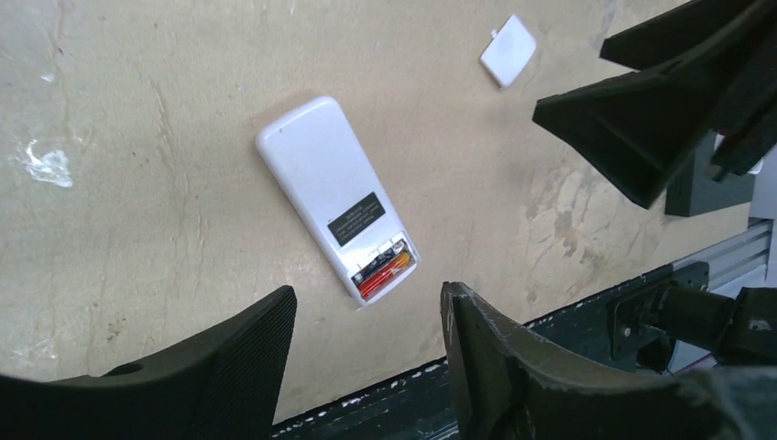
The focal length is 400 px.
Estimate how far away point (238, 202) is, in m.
0.229
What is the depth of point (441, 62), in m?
0.280
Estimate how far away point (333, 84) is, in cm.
24.5
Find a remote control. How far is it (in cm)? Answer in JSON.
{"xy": [321, 183], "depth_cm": 23.2}
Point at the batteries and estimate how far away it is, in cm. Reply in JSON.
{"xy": [383, 273], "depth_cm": 26.9}
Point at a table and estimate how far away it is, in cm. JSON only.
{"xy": [137, 229], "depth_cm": 20.6}
